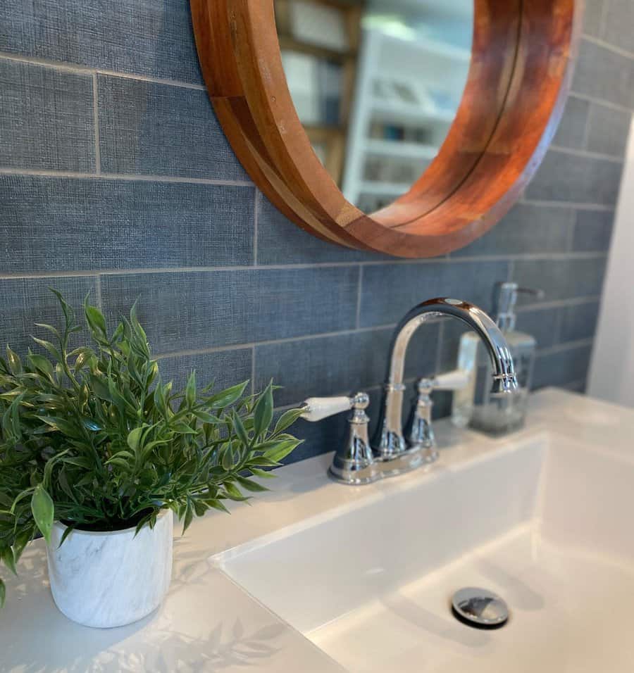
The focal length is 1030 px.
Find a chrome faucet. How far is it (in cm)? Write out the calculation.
Location: (389, 423)
Opposite edges: (332, 476), (489, 317)
Span in pixels = sqrt((489 - 332)**2 + (476 - 317)**2) = 223 px
Actual span ~ 22.3 cm
Distance from the camera = focal length * actual span / span in pixels = 1030 * 22.3 / 223 = 103.0 cm
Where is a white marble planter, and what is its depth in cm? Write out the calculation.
Location: (111, 573)
Opposite edges: (51, 588), (170, 557)
Span in pixels = sqrt((170 - 51)**2 + (588 - 557)**2) = 123 px
Actual span ~ 9.6 cm
Distance from the camera = focal length * actual span / span in pixels = 1030 * 9.6 / 123 = 80.4 cm
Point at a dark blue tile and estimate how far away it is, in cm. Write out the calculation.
Location: (234, 305)
Opposite edges: (103, 305), (355, 303)
Span in pixels = sqrt((355 - 103)**2 + (305 - 303)**2) = 252 px
Actual span ~ 23.9 cm
Distance from the camera = focal length * actual span / span in pixels = 1030 * 23.9 / 252 = 97.7 cm
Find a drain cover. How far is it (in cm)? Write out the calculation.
Location: (480, 608)
Opposite edges: (451, 600), (508, 617)
Span in pixels = sqrt((508 - 451)**2 + (617 - 600)**2) = 59 px
Actual span ~ 5.9 cm
Distance from the camera = focal length * actual span / span in pixels = 1030 * 5.9 / 59 = 103.0 cm
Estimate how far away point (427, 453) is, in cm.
109.0
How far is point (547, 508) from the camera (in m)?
1.185
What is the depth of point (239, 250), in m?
0.966
